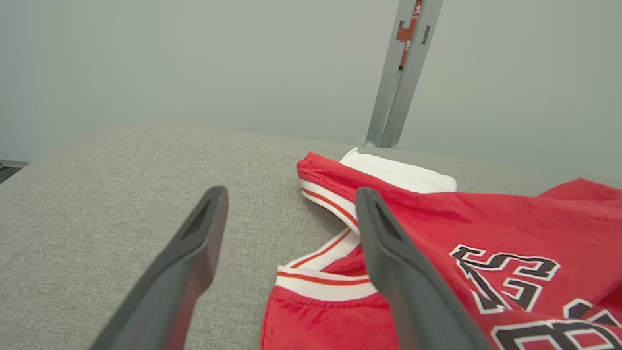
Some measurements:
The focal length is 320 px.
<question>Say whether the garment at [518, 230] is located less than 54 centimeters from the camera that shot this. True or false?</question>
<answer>True.</answer>
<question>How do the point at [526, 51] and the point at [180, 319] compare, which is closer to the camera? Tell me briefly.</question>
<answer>The point at [180, 319] is closer to the camera.</answer>
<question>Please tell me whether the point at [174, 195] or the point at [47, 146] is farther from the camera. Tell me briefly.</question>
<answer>The farther one is the point at [47, 146].</answer>
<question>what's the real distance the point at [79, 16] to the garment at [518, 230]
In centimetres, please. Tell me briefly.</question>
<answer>I'd say 80.9 centimeters.</answer>
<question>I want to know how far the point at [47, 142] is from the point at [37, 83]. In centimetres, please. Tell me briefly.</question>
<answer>The distance is about 15.3 centimeters.</answer>
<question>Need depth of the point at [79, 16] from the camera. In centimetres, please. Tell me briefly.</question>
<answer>Looks like 60.6 centimeters.</answer>
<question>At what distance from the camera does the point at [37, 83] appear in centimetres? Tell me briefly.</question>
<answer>The point at [37, 83] sits about 67.1 centimeters away.</answer>
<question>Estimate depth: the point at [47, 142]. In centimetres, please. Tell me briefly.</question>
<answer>Depth: 74.5 centimeters.</answer>
